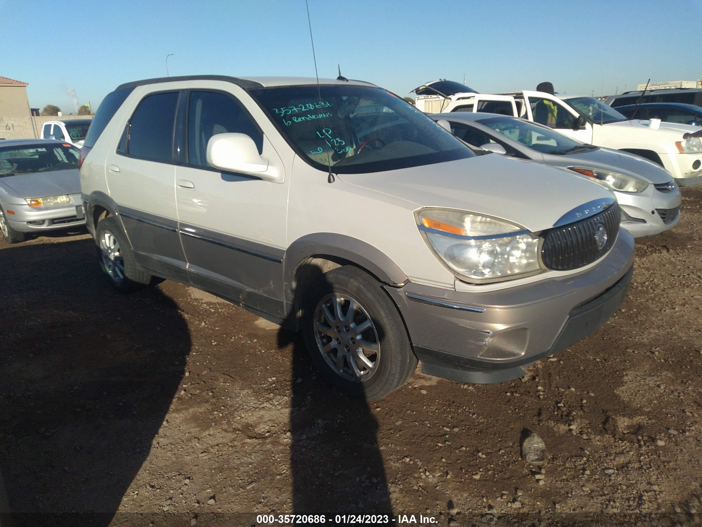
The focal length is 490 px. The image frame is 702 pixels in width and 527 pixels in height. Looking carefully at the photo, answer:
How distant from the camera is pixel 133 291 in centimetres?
507

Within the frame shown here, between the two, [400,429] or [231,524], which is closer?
[231,524]

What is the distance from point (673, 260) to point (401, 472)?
4607 mm

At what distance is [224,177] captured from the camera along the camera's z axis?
340 cm

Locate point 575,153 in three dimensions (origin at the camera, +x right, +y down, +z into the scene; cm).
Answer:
(274, -134, 604)

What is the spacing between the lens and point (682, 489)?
2340 mm

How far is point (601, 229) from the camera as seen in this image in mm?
2865

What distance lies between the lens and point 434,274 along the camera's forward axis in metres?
2.50

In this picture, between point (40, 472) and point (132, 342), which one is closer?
point (40, 472)

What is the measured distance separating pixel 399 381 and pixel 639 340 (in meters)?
2.13

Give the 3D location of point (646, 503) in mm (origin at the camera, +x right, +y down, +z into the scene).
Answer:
(1357, 1103, 2273)

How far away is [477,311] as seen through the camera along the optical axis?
7.88 ft

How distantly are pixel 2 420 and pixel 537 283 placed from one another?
3276 millimetres

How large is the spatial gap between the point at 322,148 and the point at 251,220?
662mm

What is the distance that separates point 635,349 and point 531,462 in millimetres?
1619

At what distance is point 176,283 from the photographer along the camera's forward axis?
17.8ft

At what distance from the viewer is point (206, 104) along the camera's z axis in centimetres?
367

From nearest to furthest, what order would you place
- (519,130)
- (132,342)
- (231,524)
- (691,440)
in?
(231,524) < (691,440) < (132,342) < (519,130)

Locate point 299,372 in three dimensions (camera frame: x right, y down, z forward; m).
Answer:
(-0.37, 0.77, 3.48)

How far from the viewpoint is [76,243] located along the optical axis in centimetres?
745

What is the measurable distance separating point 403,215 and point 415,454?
50.0 inches

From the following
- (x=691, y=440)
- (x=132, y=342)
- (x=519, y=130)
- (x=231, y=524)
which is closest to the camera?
(x=231, y=524)

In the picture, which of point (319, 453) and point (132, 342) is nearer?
point (319, 453)
